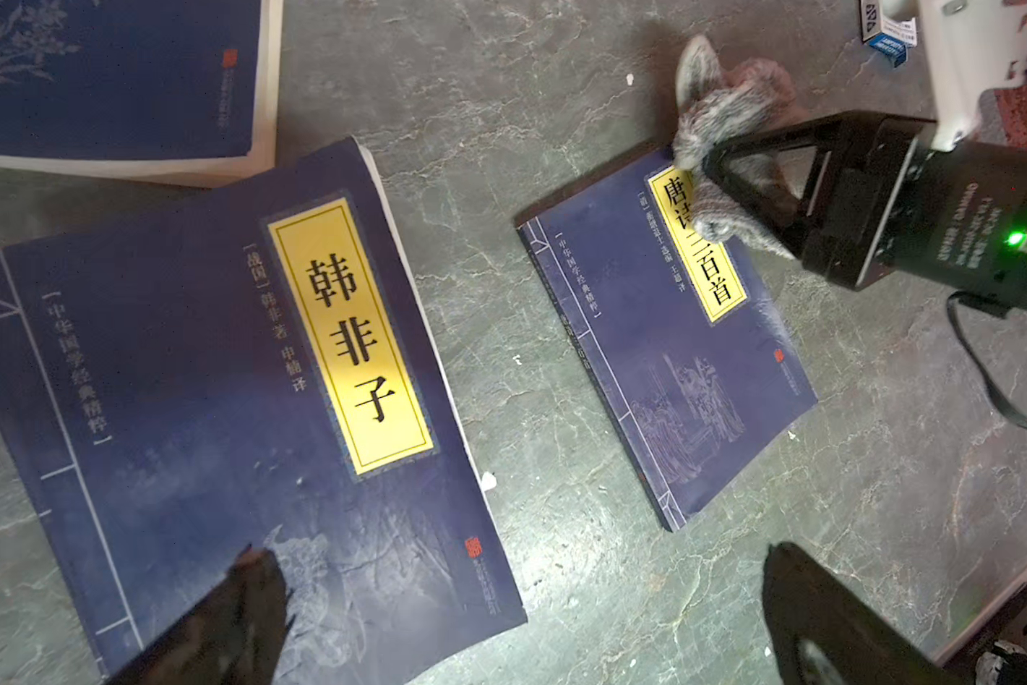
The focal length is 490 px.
If this photo were cropped to just its left half, would most of the top book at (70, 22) survive the crop?
yes
If the top book were nudged away from the picture's centre line, which way would it travel, right or left?
left
